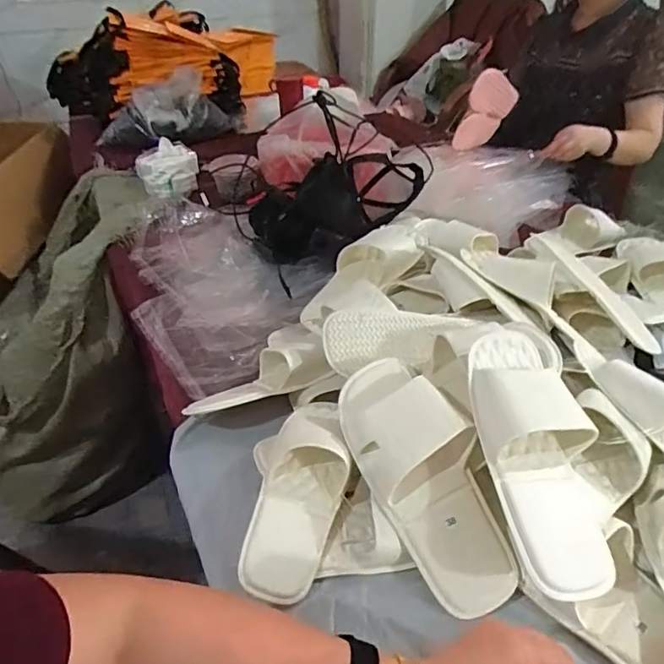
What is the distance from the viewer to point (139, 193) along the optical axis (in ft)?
4.050

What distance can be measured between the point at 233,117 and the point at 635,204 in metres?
1.647

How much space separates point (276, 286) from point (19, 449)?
770 millimetres

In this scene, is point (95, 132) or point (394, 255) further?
point (95, 132)

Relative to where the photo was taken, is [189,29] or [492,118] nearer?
[492,118]

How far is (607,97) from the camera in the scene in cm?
133.9

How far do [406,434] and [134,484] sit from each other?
1.020m

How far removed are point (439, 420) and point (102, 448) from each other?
1.004 m

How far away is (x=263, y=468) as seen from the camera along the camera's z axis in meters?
0.599

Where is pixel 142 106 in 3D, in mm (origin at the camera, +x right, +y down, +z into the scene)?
(-543, -644, 1472)

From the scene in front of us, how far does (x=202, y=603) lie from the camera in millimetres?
368

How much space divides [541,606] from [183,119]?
1475mm

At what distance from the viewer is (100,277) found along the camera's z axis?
1.110m

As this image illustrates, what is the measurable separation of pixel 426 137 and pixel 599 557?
4.023ft

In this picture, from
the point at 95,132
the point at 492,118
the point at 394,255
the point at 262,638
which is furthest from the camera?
the point at 95,132

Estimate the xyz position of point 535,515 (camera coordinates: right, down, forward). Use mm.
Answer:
(194, 175, 490)

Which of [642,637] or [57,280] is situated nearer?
[642,637]

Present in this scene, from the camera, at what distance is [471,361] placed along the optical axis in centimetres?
56.5

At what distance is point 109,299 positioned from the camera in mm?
1120

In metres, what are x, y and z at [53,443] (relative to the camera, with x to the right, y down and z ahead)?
(-0.665, 0.268, 1.230)

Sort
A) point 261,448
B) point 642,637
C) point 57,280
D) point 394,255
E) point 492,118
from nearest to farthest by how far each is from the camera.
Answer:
point 642,637, point 261,448, point 394,255, point 57,280, point 492,118

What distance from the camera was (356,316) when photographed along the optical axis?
66.7 cm

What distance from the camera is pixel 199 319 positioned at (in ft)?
2.853
